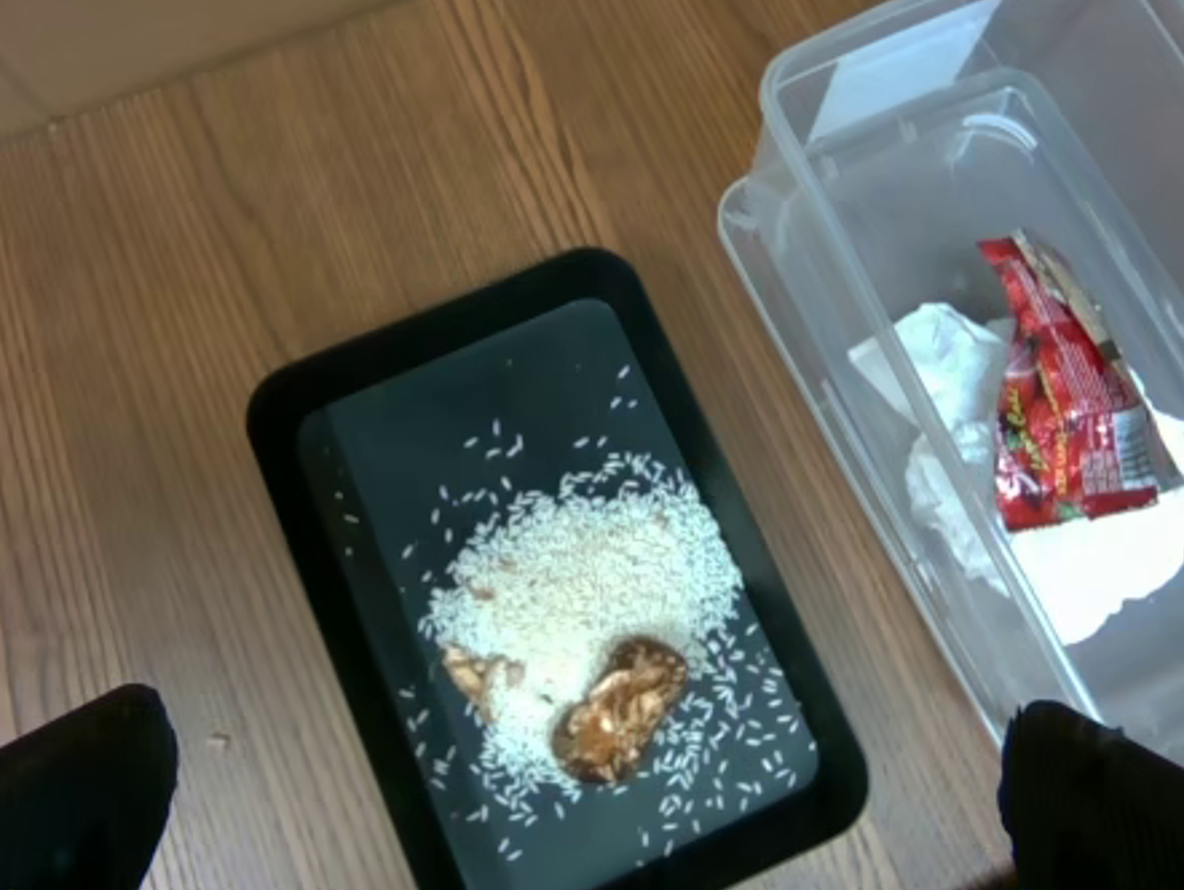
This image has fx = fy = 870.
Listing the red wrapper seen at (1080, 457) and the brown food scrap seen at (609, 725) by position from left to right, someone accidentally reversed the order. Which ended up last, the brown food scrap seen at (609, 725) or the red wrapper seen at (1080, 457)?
the brown food scrap
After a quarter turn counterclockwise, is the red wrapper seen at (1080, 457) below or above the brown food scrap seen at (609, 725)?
above
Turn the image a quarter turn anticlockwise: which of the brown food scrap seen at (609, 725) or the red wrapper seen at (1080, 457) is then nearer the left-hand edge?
the red wrapper
